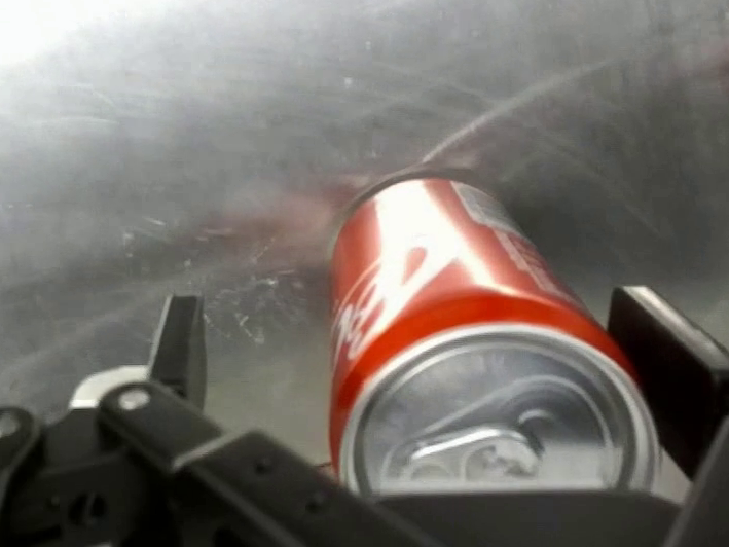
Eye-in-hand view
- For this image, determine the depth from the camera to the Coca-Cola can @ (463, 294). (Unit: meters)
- I'd say 0.140 meters.
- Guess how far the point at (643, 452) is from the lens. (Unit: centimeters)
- I'd estimate 14.1 centimeters.
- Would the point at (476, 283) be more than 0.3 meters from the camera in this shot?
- no
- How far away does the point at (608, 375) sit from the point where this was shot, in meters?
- The camera is 0.136 meters from the point at (608, 375).
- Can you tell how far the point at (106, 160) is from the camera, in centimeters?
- I'd estimate 21.7 centimeters.
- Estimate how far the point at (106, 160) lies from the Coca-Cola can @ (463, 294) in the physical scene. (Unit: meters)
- Best guess: 0.128 meters.
